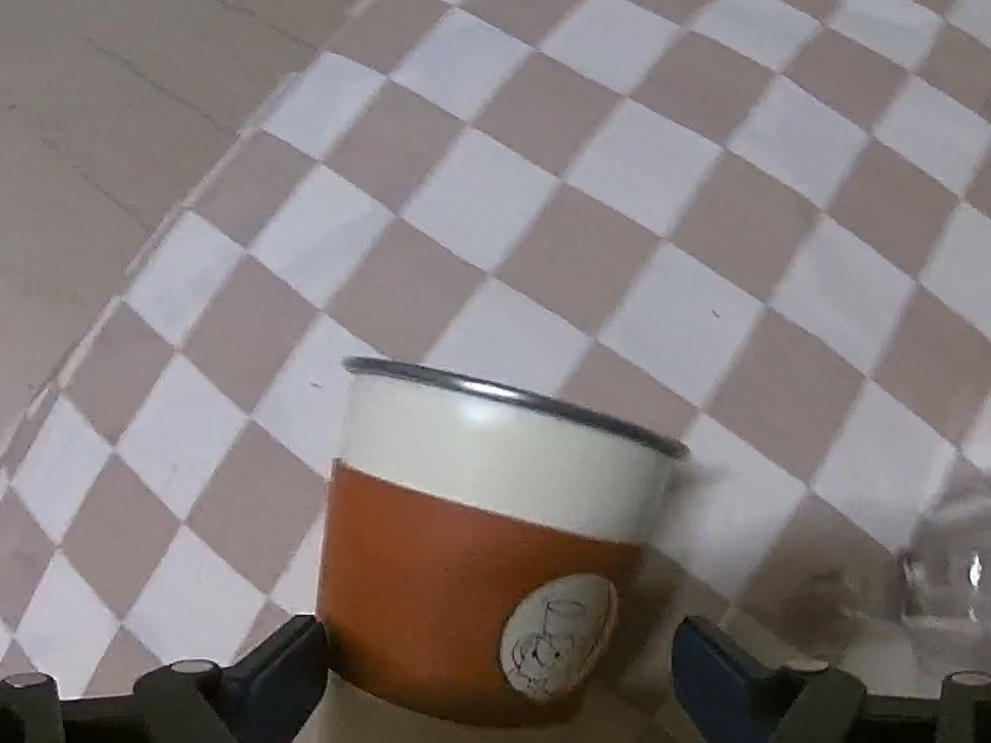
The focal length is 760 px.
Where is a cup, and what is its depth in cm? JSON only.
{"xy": [488, 512], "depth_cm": 14.6}
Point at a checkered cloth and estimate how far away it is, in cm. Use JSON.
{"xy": [788, 132], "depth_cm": 22.9}
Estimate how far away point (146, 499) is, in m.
0.232
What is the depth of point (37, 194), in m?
0.363
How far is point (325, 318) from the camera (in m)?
0.236
